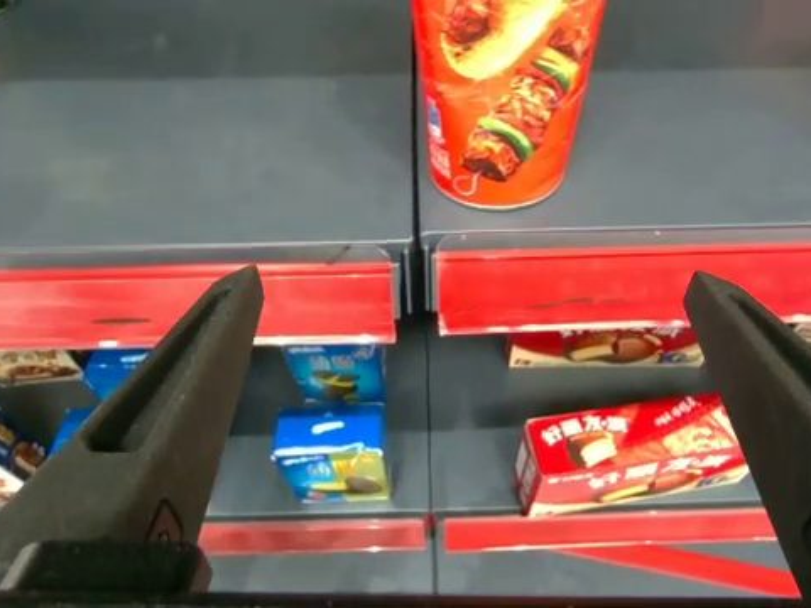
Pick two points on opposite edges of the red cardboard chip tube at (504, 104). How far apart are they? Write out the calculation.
Real span ≈ 6.7 cm
Opposite edges: (423, 104), (582, 104)
Apparent span = 582 - 423 = 159 px
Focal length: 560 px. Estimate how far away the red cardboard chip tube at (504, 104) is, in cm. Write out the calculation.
Distance = focal length × real span / apparent span = 560 × 6.7 / 159 = 23.6 cm
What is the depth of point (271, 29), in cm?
37.0
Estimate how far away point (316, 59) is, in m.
0.35
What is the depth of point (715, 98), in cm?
31.3
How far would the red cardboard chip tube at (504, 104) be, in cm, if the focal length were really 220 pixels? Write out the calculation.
Distance = focal length × real span / apparent span = 220 × 6.7 / 159 = 9.3 cm
